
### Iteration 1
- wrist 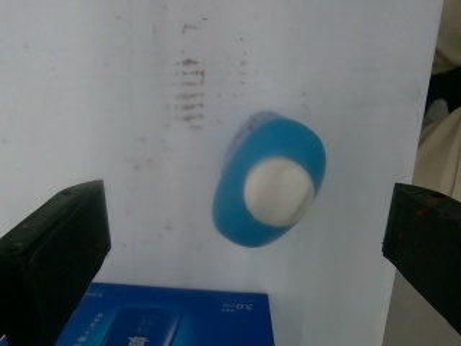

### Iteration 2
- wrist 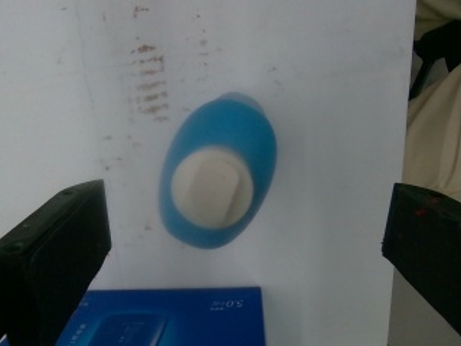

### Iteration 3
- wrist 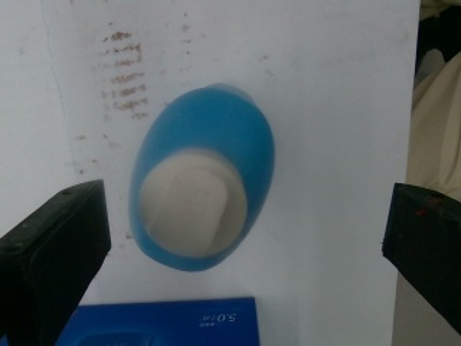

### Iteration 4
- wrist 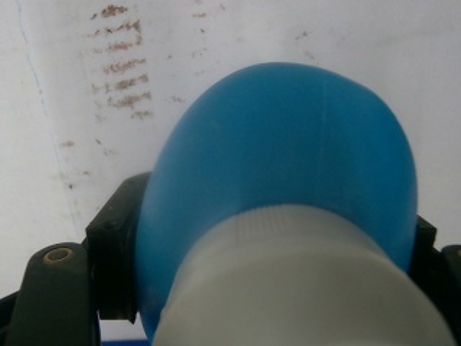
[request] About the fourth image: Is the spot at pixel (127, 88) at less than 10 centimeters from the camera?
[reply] nope
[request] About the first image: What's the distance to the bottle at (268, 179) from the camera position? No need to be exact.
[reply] 15 centimeters
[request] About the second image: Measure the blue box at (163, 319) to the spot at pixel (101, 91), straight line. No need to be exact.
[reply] 23 centimeters
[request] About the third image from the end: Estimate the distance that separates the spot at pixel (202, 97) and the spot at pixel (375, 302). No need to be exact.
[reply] 29 centimeters
